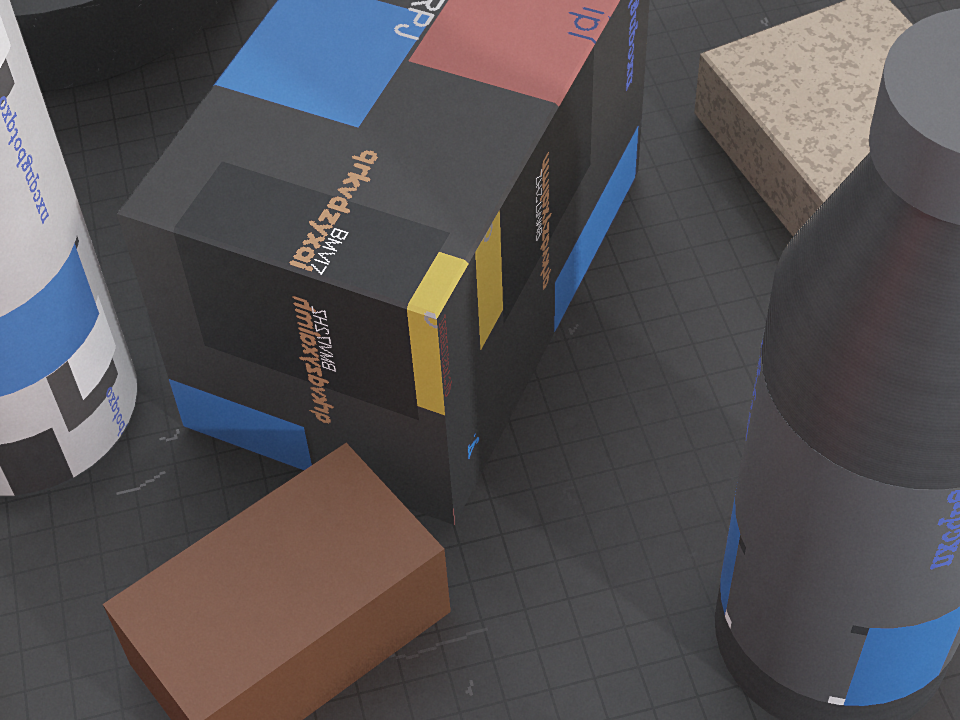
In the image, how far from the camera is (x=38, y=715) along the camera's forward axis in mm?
341

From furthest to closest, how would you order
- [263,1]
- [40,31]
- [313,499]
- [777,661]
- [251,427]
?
[263,1] → [40,31] → [251,427] → [313,499] → [777,661]

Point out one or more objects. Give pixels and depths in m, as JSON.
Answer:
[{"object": "block", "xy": [285, 599], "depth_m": 0.325}]

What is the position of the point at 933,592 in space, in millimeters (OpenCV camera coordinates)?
(79, 41, 285)

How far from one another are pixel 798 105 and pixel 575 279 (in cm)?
7.2

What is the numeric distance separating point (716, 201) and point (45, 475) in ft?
0.59

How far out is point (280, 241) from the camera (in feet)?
1.04

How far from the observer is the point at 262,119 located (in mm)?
336

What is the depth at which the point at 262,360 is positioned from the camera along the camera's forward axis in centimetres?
34.4

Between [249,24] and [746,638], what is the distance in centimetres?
24.1

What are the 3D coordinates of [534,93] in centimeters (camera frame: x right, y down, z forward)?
(1.1, -5.5, 33.8)

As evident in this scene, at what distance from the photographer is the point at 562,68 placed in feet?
1.12

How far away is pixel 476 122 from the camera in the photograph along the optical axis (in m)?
0.33

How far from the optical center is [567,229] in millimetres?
376

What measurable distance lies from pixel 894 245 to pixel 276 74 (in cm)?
15.8

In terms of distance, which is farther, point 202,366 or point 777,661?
point 202,366

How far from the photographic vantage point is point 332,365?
13.12 inches

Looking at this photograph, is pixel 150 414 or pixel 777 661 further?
pixel 150 414
